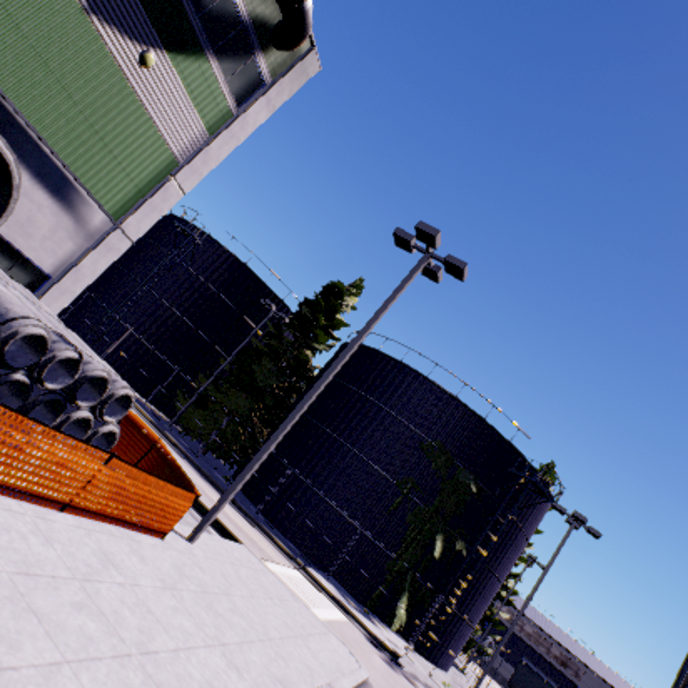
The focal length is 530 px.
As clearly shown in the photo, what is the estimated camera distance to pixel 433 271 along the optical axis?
1581 cm

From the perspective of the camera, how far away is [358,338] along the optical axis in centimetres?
1447

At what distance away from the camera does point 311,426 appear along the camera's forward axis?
112 feet

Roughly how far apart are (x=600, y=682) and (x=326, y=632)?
72.7m

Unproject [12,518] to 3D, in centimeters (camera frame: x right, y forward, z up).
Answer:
(-430, 714, -223)

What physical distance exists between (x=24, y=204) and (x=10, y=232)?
0.90 m

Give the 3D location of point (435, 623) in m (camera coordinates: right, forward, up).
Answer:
(4.93, 30.20, -14.97)

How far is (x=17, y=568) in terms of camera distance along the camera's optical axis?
20.4 feet

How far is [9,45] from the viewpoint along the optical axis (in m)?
12.3

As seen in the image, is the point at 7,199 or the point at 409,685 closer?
the point at 7,199

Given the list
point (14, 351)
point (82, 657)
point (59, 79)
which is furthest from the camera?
point (59, 79)

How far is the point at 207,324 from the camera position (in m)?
40.0

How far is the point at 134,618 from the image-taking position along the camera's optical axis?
739 cm

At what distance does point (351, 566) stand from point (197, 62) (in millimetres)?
25131

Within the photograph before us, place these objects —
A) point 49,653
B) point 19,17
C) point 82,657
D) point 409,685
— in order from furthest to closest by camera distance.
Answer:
point 409,685
point 19,17
point 82,657
point 49,653

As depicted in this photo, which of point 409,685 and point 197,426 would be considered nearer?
point 409,685

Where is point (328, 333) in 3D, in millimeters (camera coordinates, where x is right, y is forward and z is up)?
(-1140, 38797, 951)

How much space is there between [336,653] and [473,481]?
17.9 metres

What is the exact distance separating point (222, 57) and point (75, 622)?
16702mm

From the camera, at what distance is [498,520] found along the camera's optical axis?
3212 centimetres

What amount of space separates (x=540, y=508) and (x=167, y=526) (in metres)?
29.0

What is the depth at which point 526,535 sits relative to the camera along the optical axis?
34635 millimetres

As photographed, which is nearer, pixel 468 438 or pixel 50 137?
pixel 50 137
